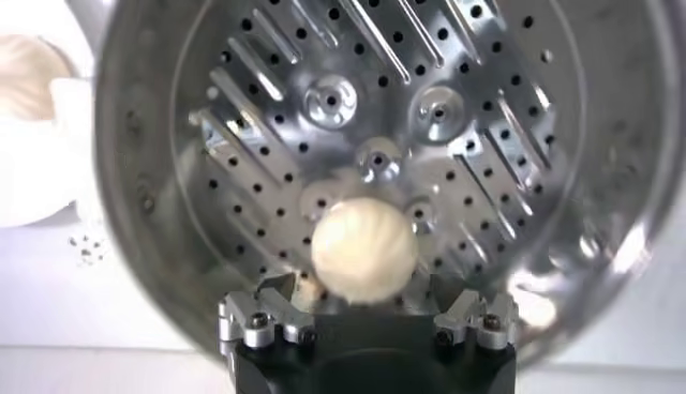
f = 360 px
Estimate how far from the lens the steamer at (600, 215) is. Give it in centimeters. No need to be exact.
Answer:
Approximately 22 centimeters.
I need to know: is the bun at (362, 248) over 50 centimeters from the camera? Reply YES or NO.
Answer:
NO.
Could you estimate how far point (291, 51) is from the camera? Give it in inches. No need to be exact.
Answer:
Approximately 9 inches.
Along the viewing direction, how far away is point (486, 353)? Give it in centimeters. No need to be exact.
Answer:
Approximately 14 centimeters.
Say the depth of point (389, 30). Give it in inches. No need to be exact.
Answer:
Approximately 8 inches.
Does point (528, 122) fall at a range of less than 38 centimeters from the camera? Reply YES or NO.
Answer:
YES.
